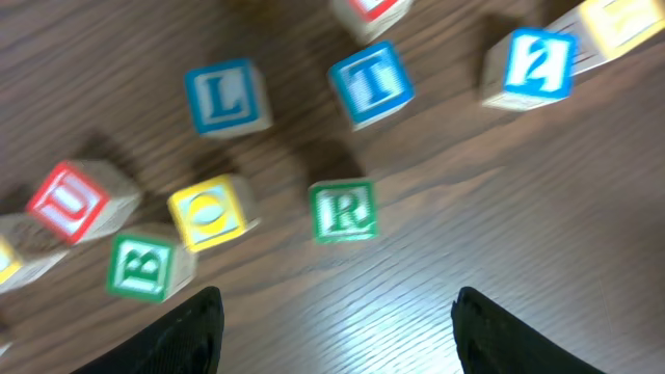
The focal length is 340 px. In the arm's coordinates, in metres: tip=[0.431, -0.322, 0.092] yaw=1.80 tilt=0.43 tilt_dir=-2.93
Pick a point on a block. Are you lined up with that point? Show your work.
Block: at (370, 81)
Going straight down, the gripper lands at: (331, 243)
Gap right in the image: about 0.017 m
Gap up in the image: about 0.081 m
Image right, in the arm's axes = (cos(yaw), sin(yaw)) = (cos(1.80), sin(1.80)) = (-0.227, 0.974)
Image up, in the arm's axes = (-sin(yaw), cos(yaw)) = (-0.974, -0.227)
Move = gap right * image right + gap up * image up = 0.017 * (-0.227, 0.974) + 0.081 * (-0.974, -0.227) = (-0.083, -0.002) m
Goal = tip + move = (0.431, -0.322) + (-0.083, -0.002) = (0.348, -0.324) m
Length of the move = sqrt((-0.083)^2 + (-0.002)^2) = 0.083 m
Lined up (within 0.02 m)? 0.083 >= 0.02, so no
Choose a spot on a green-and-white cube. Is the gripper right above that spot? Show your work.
Green-and-white cube: at (343, 201)
Going straight down, the gripper lands at: (331, 243)
Gap right in the image: about 0.005 m
Gap up in the image: about 0.027 m
Image right, in the arm's axes = (cos(yaw), sin(yaw)) = (cos(1.80), sin(1.80)) = (-0.227, 0.974)
Image up, in the arm's axes = (-sin(yaw), cos(yaw)) = (-0.974, -0.227)
Move = gap right * image right + gap up * image up = 0.005 * (-0.227, 0.974) + 0.027 * (-0.974, -0.227) = (-0.027, -0.001) m
Goal = tip + move = (0.431, -0.322) + (-0.027, -0.001) = (0.404, -0.323) m
Length of the move = sqrt((-0.027)^2 + (-0.001)^2) = 0.027 m
Lined up (within 0.02 m)? 0.027 >= 0.02, so no
